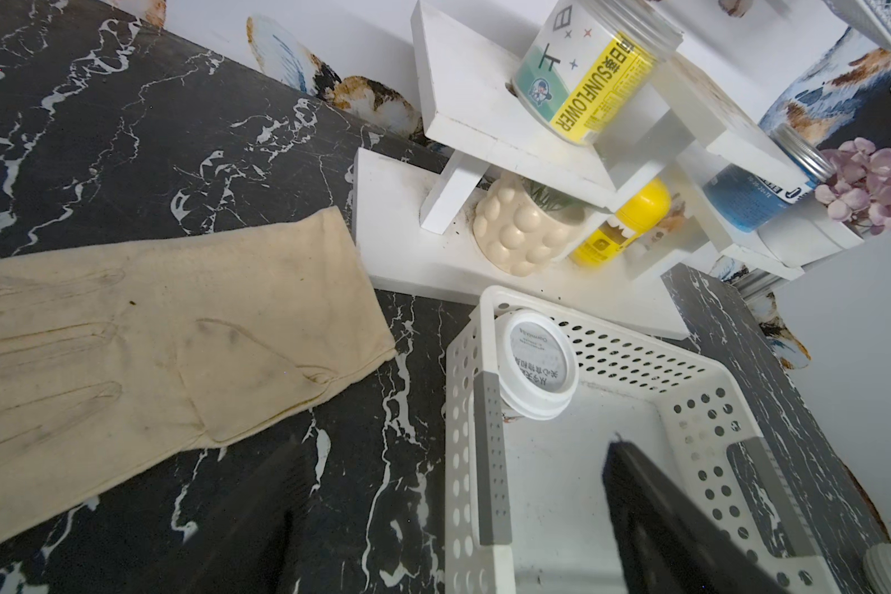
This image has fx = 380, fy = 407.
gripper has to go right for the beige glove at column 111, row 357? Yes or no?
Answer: no
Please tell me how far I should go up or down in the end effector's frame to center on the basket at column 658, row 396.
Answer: The up/down offset of the basket at column 658, row 396 from the tool axis, in the gripper frame, is 0.218 meters down.
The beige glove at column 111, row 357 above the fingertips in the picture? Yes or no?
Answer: Yes.
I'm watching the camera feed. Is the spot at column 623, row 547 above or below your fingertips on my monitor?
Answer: The spot at column 623, row 547 appears below the fingertips in the camera image.
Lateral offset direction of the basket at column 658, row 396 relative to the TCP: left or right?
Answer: Right, no doubt.
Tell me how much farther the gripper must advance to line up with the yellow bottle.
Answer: 0.320 meters more.
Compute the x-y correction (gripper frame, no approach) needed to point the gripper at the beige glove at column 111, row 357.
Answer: The gripper should go 0.181 meters left and 0.046 meters down.
